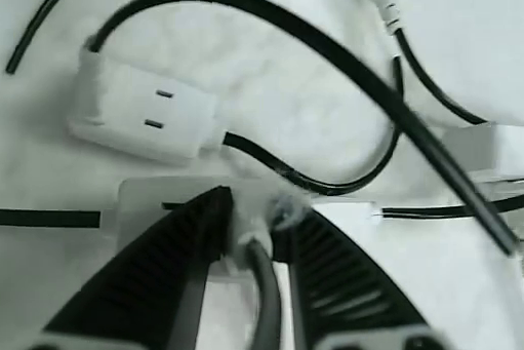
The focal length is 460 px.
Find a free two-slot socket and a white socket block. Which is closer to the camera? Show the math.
Free two-slot socket: pixel (155, 111), depth: about 16.7 cm
White socket block: pixel (145, 203), depth: about 14.5 cm
Comparison: 14.5 < 16.7
Answer: white socket block
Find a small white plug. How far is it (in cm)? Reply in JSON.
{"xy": [265, 216], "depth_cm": 12.4}
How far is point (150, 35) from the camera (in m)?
0.19
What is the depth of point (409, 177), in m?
0.20
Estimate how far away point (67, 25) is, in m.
0.19
